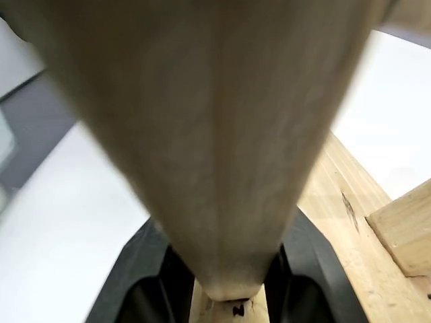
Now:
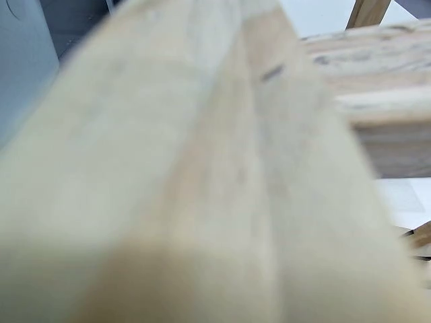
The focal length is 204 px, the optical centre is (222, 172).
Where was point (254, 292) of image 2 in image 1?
out of view
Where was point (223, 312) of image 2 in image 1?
out of view
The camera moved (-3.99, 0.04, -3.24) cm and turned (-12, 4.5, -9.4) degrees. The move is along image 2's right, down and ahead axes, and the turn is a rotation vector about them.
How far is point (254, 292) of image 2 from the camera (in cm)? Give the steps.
Same point in image 1: out of view, so can't triangulate
Estimated depth ≈ 8.5 cm
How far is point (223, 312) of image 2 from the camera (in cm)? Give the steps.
Same point in image 1: out of view, so can't triangulate
Estimated depth ≈ 7.6 cm
